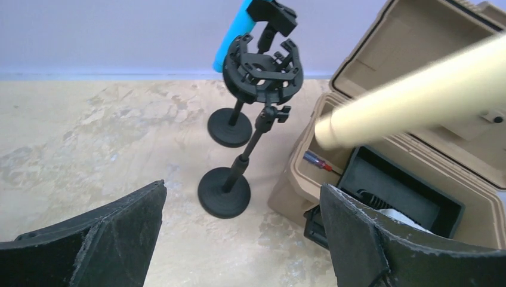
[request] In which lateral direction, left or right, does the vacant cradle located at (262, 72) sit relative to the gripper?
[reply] right
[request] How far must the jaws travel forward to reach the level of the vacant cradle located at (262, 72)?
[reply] about 7 in
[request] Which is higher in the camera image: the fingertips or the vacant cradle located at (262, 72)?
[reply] the vacant cradle located at (262, 72)
